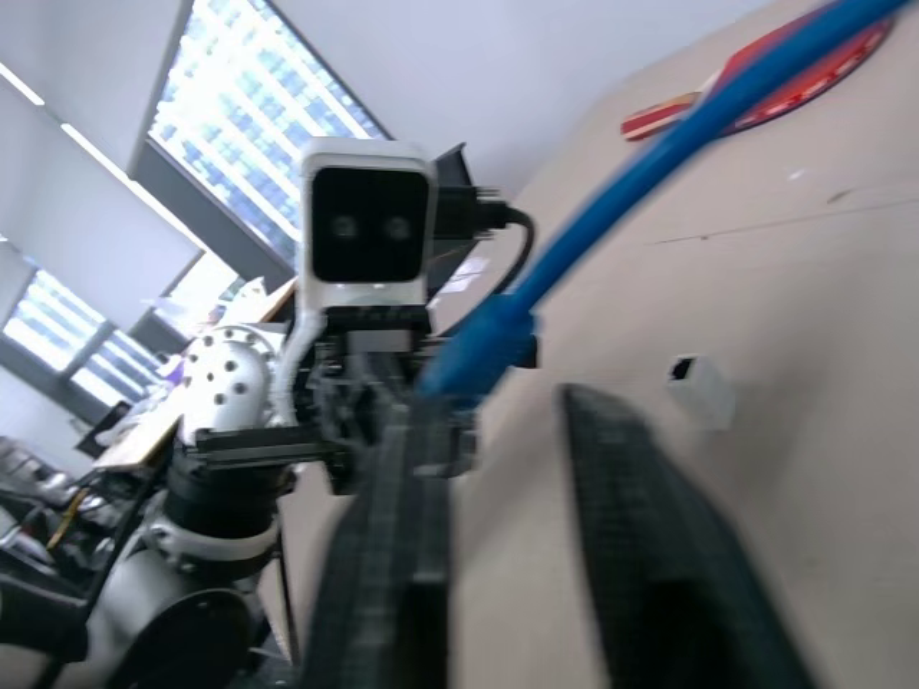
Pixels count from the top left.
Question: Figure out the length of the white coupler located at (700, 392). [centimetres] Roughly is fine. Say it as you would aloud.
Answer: four centimetres

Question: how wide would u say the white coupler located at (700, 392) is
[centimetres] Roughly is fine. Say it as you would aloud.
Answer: two centimetres

